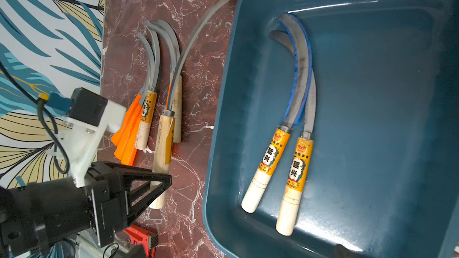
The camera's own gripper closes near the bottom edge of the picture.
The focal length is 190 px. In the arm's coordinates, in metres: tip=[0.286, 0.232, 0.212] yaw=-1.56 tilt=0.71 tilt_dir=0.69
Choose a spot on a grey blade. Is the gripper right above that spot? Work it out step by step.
Grey blade: pixel (281, 36)
Where the gripper would land: (300, 197)
Offset right in the picture ≈ -0.026 m
Offset up in the picture ≈ 0.221 m
Picture right, in the arm's axes = (cos(yaw), sin(yaw)) = (cos(-1.56), sin(-1.56)) = (0.011, -1.000)
Picture up, in the arm's axes = (-sin(yaw), cos(yaw)) = (1.000, 0.011)
Move = offset right × picture right + offset up × picture up = -0.026 × (0.011, -1.000) + 0.221 × (1.000, 0.011) = (0.221, 0.028) m
Target = tip + move = (0.286, 0.232) + (0.221, 0.028) = (0.507, 0.260) m
Length of the move = √(0.221² + 0.028²) = 0.223 m
Lined up (within 0.02 m)? 0.223 ≥ 0.02, so no
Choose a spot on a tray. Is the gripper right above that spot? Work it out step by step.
Tray: pixel (409, 62)
Where the gripper would land: (300, 197)
Offset right in the picture ≈ 0.121 m
Offset up in the picture ≈ 0.152 m
Picture right, in the arm's axes = (cos(yaw), sin(yaw)) = (cos(-1.56), sin(-1.56)) = (0.011, -1.000)
Picture up, in the arm's axes = (-sin(yaw), cos(yaw)) = (1.000, 0.011)
Move = offset right × picture right + offset up × picture up = 0.121 × (0.011, -1.000) + 0.152 × (1.000, 0.011) = (0.153, -0.119) m
Target = tip + move = (0.286, 0.232) + (0.153, -0.119) = (0.439, 0.113) m
Length of the move = √(0.153² + (-0.119)²) = 0.194 m
Lined up (within 0.02 m)? 0.194 ≥ 0.02, so no
